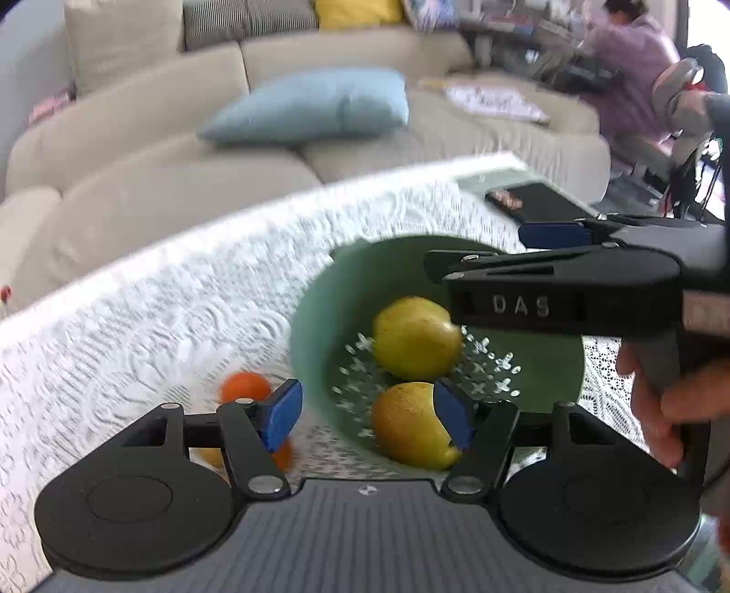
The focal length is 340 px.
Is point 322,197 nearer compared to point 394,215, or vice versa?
point 394,215

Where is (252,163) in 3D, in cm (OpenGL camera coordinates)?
(-22.6, 28.2, -61.2)

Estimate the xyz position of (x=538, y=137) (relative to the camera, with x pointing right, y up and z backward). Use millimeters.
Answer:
(474, 462, -773)

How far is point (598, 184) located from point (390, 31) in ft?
3.192

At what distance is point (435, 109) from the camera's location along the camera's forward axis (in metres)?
0.810

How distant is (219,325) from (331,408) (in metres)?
0.168

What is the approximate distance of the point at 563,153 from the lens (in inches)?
31.13

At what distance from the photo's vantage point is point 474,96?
910 mm

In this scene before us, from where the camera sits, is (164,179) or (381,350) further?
(164,179)

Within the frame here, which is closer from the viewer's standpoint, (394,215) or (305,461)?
(305,461)

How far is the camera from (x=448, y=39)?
111.3 cm

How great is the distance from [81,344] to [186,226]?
0.248 m

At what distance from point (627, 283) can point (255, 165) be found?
2.169 feet

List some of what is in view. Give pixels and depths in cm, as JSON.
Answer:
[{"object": "green colander bowl", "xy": [347, 292], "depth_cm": 26.9}, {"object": "orange fruit", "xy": [244, 387], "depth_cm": 23.3}]

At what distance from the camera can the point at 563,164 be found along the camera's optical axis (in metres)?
0.793

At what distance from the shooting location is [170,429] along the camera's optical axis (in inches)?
2.92

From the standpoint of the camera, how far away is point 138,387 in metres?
0.272

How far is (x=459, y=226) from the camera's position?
43.0 centimetres
